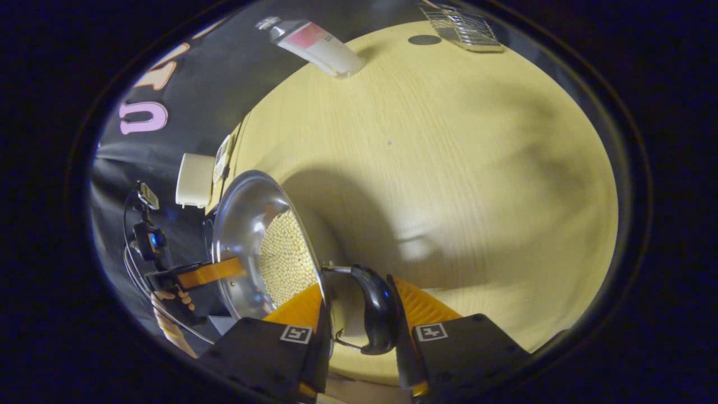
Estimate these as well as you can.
Input: Please compute the straight-line distance between the spot at pixel (460, 118) and the spot at pixel (252, 247).
(1) 0.355 metres
(2) 0.176 metres
Output: (1)
Input: How far is the spot at pixel (252, 247) from where the picture was taken?
(1) 0.034 metres
(2) 0.264 metres
(3) 0.067 metres
(4) 0.133 metres
Output: (2)
Input: Please identify which of the spot at pixel (327, 83) and the spot at pixel (383, 260) is nearest the camera.
(1) the spot at pixel (327, 83)
(2) the spot at pixel (383, 260)
Output: (2)
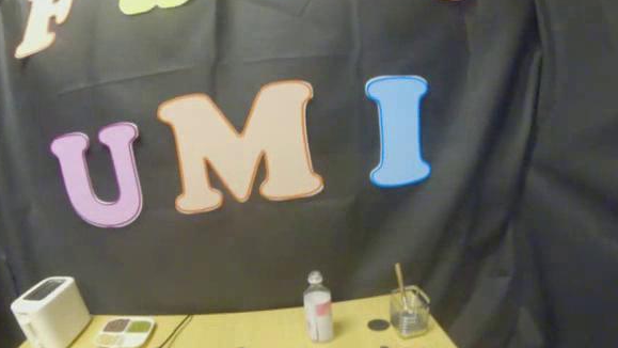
Input: Please compute the straight-line distance between the spot at pixel (81, 63) and the spot at pixel (90, 231).
(1) 0.245 metres
(2) 2.463 metres
(3) 0.529 metres
(4) 1.141 metres
Output: (3)
Input: How far is the spot at pixel (90, 231) from where the picture was taken?
(1) 0.436 metres
(2) 0.803 metres
Output: (2)
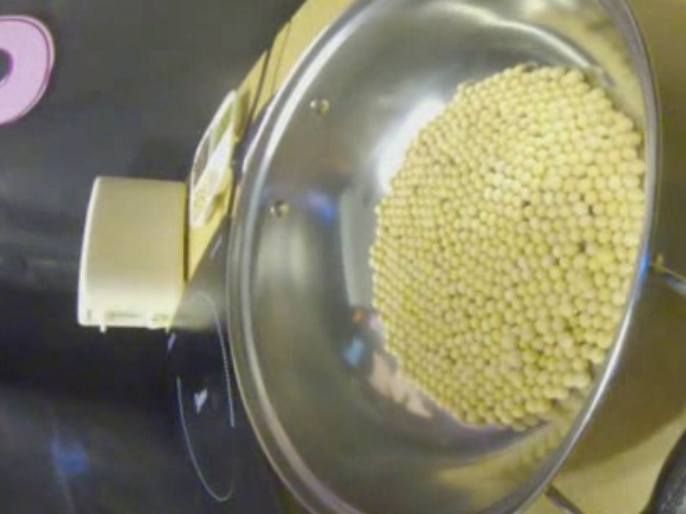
Input: Please compute the straight-line distance between the spot at pixel (197, 283) and the spot at pixel (485, 239).
(1) 0.141 metres
(2) 0.229 metres
(3) 0.374 metres
(4) 0.086 metres
Output: (3)
Input: How far is the spot at pixel (197, 283) from where the picture was taken?
(1) 0.548 metres
(2) 0.209 metres
(3) 0.888 metres
(4) 0.338 metres
Output: (1)
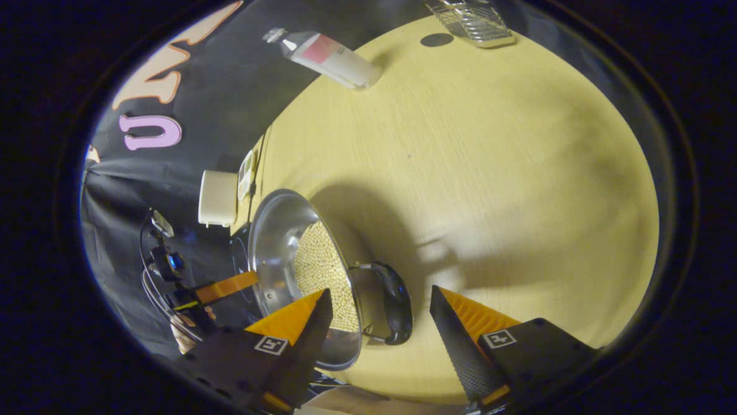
Input: Please compute the straight-line distance between the spot at pixel (492, 183) and the spot at pixel (424, 103).
(1) 0.063 metres
(2) 0.134 metres
Output: (2)
Input: How far is the spot at pixel (344, 135) from where the picture was taken?
(1) 0.284 metres
(2) 0.436 metres
Output: (1)
